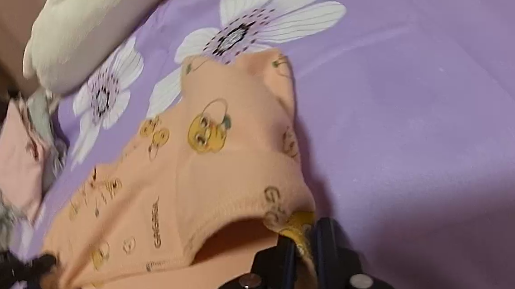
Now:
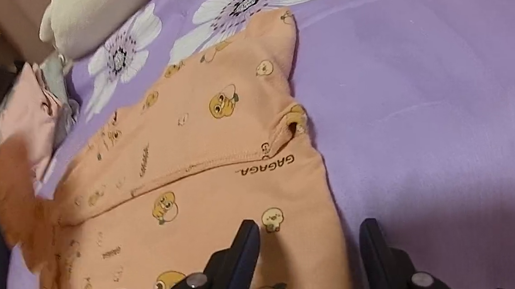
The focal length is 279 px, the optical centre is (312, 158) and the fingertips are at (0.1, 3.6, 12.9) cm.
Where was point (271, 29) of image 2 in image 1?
[261, 79]
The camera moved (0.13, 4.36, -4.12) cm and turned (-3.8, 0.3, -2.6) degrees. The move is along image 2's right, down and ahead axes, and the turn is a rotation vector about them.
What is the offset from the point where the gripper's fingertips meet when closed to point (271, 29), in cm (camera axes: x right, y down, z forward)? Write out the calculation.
Same point in image 1: (261, 79)
Lens distortion: too large to triangulate
Depth: about 21.5 cm
Right of the camera: about -3.5 cm
Down from the camera: about -10.9 cm
Offset = (right, down, depth) - fingertips = (-3.5, -10.9, 21.5) - (0.1, 3.6, 12.9) = (-3.6, -14.5, 8.6) cm
Would the fingertips close on that exact spot? no
